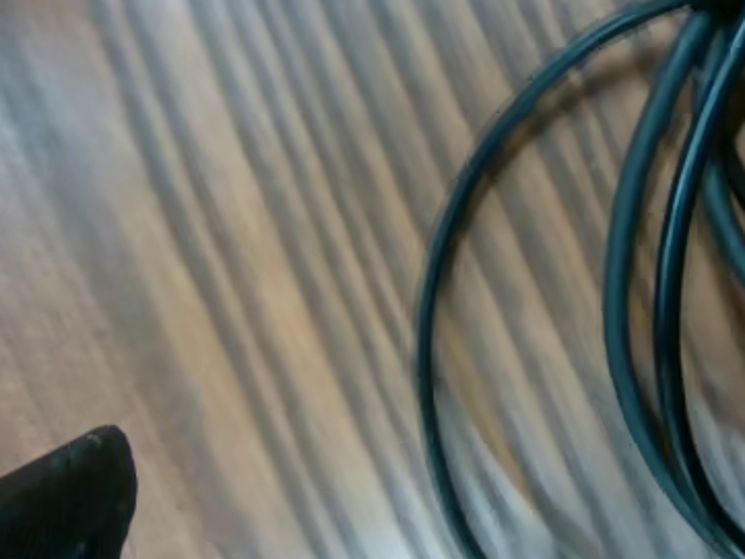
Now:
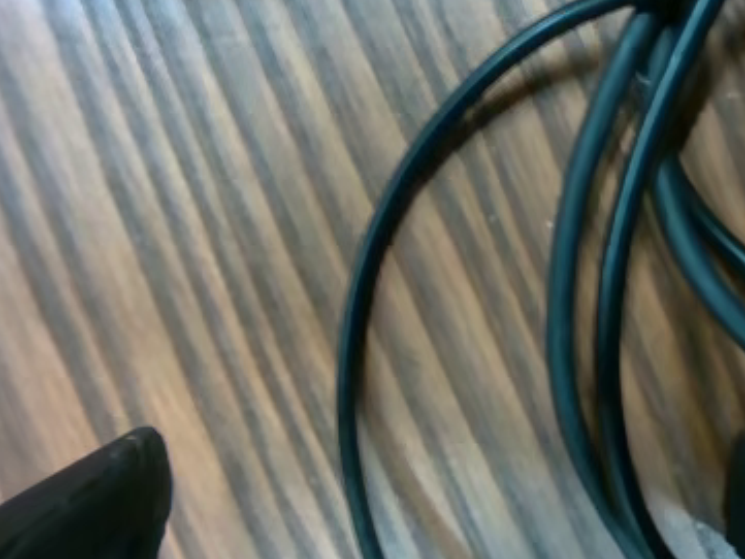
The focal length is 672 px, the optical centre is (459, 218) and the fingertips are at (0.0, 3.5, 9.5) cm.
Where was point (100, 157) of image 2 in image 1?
[230, 111]
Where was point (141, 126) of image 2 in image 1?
[267, 83]
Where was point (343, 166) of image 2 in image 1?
[453, 117]
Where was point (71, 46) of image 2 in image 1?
[204, 12]
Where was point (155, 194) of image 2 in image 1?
[280, 144]
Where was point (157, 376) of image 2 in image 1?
[284, 309]
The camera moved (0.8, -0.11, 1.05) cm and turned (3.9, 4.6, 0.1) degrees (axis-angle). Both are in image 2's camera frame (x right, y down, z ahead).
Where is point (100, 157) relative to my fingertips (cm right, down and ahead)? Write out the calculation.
Match in image 1: (230, 111)
Lens distortion: small
With the camera's turn undone = (230, 111) rotated by (-3.9, -4.6, -0.1) degrees = (170, 155)
Shift in x = 170 - 100 = 70 px
Pixels from centre = 170 - 459 = -289 px
Depth = (focal length × move right - pixels from centre × move ahead) / shift = (672 × 0.8 - (-289) × 1.05) / 70 = (537.6 - (-303.45)) / 70 = 841.05 / 70 = 12.0 cm
Right of the camera = (x - centre x) × depth / focal length = (100 - 459) × 12.0 / 672 = -6.4 cm
Down from the camera = (y - centre y) × depth / focal length = (157 - 218) × 12.0 / 672 = -1.1 cm
Offset = (right, down, depth) - fingertips = (-6.4, -1.1, 12.0) - (0.0, 3.5, 9.5) = (-6.4, -4.6, 2.5) cm
Between the fingers? no
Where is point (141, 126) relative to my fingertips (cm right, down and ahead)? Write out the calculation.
Match in image 1: (267, 83)
Lens distortion: small
With the camera's turn undone = (267, 83) rotated by (-3.9, -4.6, -0.1) degrees = (210, 127)
Shift in x = 210 - 141 = 69 px
Pixels from centre = 210 - 459 = -249 px
Depth = (focal length × move right - pixels from centre × move ahead) / shift = (672 × 0.8 - (-249) × 1.05) / 69 = (537.6 - (-261.45)) / 69 = 799.05 / 69 = 11.6 cm
Right of the camera = (x - centre x) × depth / focal length = (141 - 459) × 11.6 / 672 = -5.5 cm
Down from the camera = (y - centre y) × depth / focal length = (126 - 218) × 11.6 / 672 = -1.6 cm
Offset = (right, down, depth) - fingertips = (-5.5, -1.6, 11.6) - (0.0, 3.5, 9.5) = (-5.5, -5.1, 2.1) cm
Between the fingers? no
